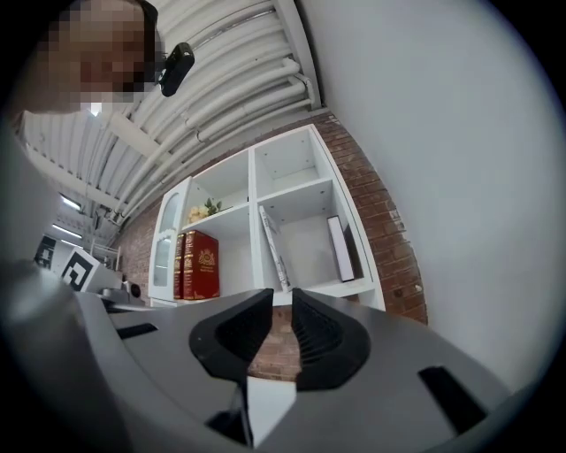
Between the brown book at (x=340, y=248) and pixel (x=192, y=249), what's the distance, in inches? -> ~20.2 inches
Between pixel (x=249, y=209) and pixel (x=406, y=195), what's the distance, in inches? -> ~26.0 inches
Between pixel (x=276, y=336) and pixel (x=279, y=203), what's the distance, in inches? -> ~24.3 inches
Between pixel (x=269, y=142) and pixel (x=316, y=234), what's the distance, in inches? -> ~18.4 inches
How far into the scene is pixel (x=192, y=249), counting from the camera, in inches? -> ~17.9 inches
